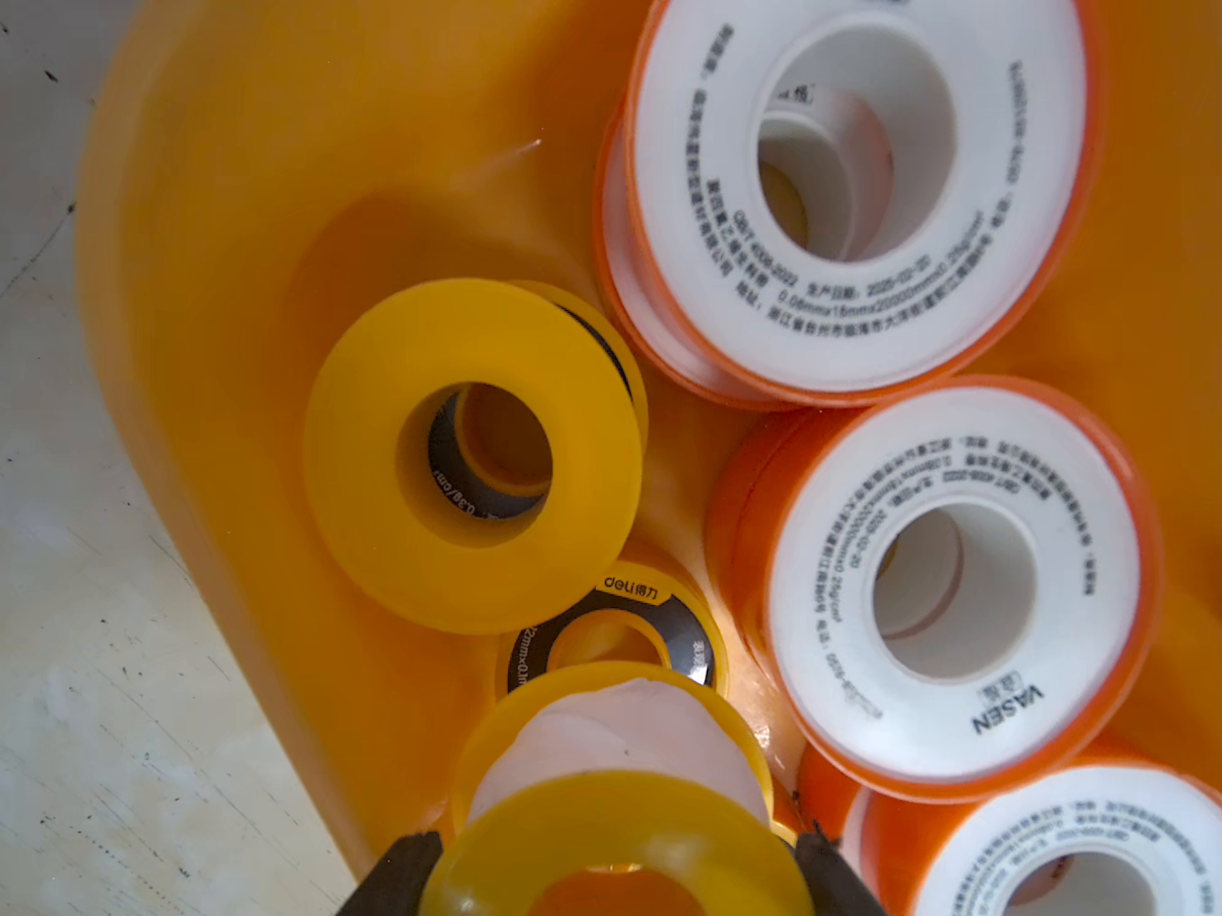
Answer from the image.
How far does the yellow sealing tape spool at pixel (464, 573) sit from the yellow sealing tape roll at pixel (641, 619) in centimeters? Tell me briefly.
About 4.5cm.
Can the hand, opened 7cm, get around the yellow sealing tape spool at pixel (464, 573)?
yes
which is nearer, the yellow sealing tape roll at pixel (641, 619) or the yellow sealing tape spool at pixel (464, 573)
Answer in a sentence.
The yellow sealing tape spool is in front.
